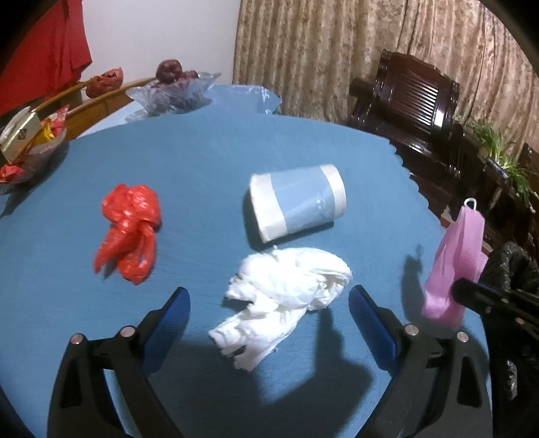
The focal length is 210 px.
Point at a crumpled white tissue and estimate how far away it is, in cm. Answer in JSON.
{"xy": [286, 303], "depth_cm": 11.0}
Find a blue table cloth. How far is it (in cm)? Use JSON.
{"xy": [209, 162], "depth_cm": 25.0}
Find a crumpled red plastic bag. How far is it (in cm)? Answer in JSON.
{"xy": [130, 229], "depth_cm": 13.5}
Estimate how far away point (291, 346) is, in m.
0.116
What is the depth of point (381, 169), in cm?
28.4
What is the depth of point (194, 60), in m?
1.359
